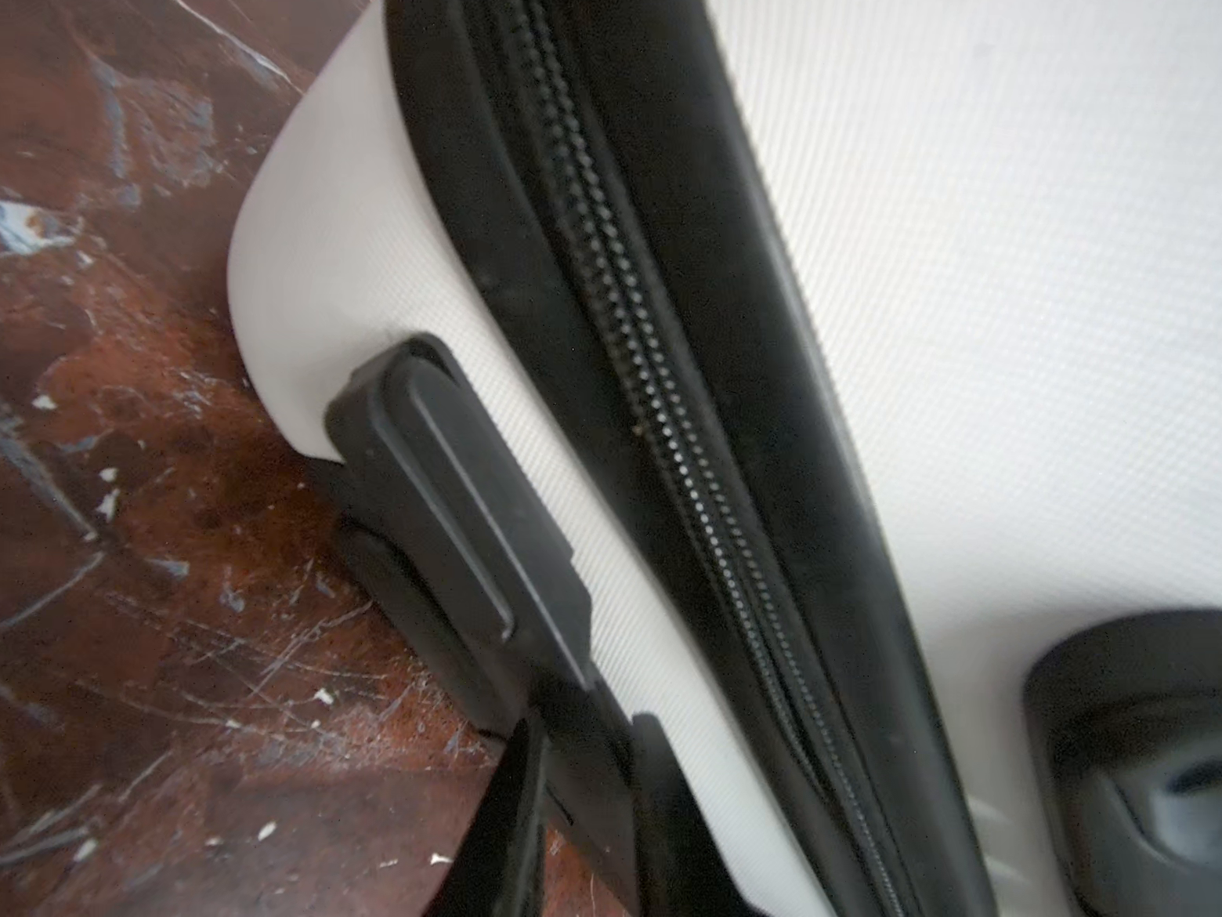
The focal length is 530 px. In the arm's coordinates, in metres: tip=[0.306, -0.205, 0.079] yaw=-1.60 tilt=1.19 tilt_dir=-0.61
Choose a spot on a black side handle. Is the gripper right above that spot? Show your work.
Black side handle: at (459, 506)
Going straight down, the gripper lands at: (584, 750)
Offset right in the image ≈ -0.035 m
Offset up in the image ≈ 0.033 m
Image right, in the arm's axes = (cos(yaw), sin(yaw)) = (cos(-1.60), sin(-1.60)) = (-0.029, -1.000)
Image up, in the arm's axes = (-sin(yaw), cos(yaw)) = (1.000, -0.029)
Move = offset right · image right + offset up · image up = -0.035 · (-0.029, -1.000) + 0.033 · (1.000, -0.029) = (0.034, 0.034) m
Goal = tip + move = (0.306, -0.205) + (0.034, 0.034) = (0.340, -0.171) m
Length of the move = √(0.034² + 0.034²) = 0.048 m
Lined up (within 0.02 m)? 0.048 ≥ 0.02, so no
